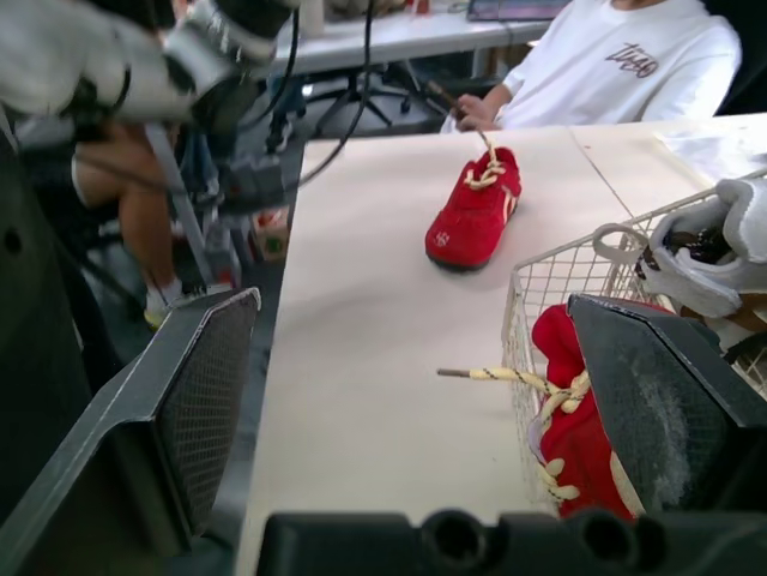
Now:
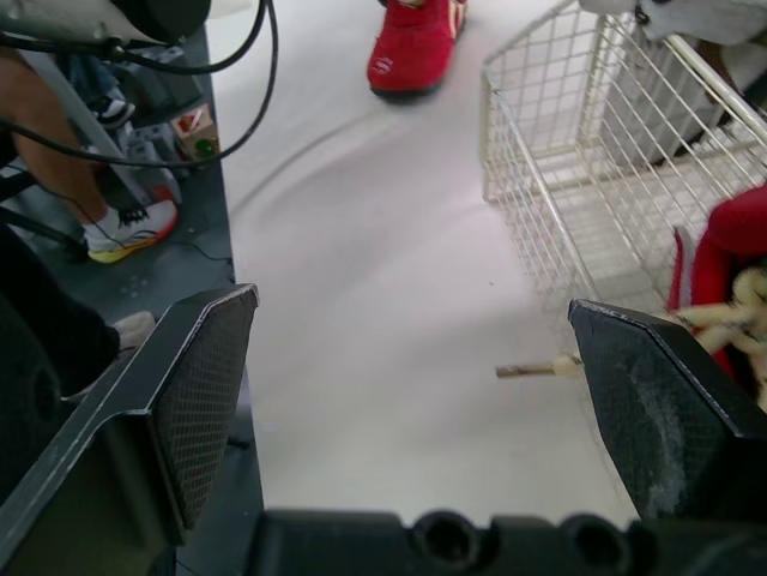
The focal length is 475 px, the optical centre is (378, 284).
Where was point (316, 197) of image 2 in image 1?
[356, 337]
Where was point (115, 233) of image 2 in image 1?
[173, 301]
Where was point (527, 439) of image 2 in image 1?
out of view
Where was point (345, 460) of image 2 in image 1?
out of view
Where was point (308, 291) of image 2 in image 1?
[327, 423]
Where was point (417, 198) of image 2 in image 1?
[443, 361]
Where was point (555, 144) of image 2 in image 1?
hidden
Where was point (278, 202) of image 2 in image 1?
[323, 333]
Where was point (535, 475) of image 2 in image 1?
out of view
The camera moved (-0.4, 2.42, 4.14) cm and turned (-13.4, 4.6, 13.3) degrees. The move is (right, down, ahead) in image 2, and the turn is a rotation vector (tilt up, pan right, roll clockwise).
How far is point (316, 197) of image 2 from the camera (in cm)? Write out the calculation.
Match in image 1: (356, 337)
Lens distortion: small
Without the rotation = (356, 337) rotated by (13.4, -4.6, -13.3) degrees = (318, 234)
Disparity in y = 234 − 197 = 37 px
Pixels from centre = 234 − 284 = -50 px
Depth = (focal length × move down − pixels from centre × move ahead) / disparity = (475 × 2.42 − (-50) × 4.14) / 37 = (1149.5 − (-207)) / 37 = 1356.5 / 37 = 36.7 cm
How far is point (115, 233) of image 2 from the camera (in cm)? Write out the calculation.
Match in image 1: (173, 301)
Lens distortion: small
Without the rotation = (173, 301) rotated by (13.4, -4.6, -13.3) degrees = (121, 242)
Disparity in y = 242 − 233 = 9 px, too small to triangulate
Estimated depth ≈ 140.1 cm
